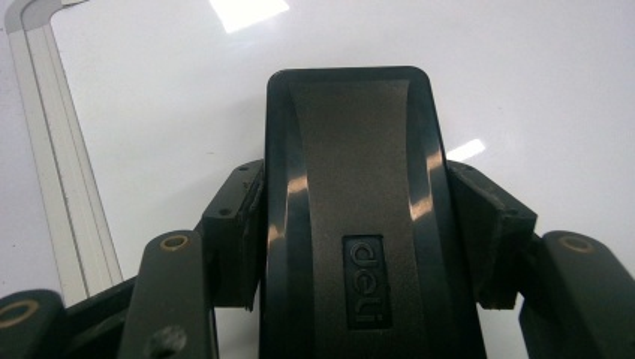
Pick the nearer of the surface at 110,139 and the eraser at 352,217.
the eraser at 352,217
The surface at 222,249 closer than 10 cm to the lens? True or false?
true
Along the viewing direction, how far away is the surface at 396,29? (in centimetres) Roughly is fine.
roughly 15 cm
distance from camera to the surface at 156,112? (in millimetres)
roughly 133 mm
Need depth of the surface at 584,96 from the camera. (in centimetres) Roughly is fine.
roughly 14 cm
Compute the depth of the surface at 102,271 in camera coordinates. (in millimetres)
roughly 105 mm
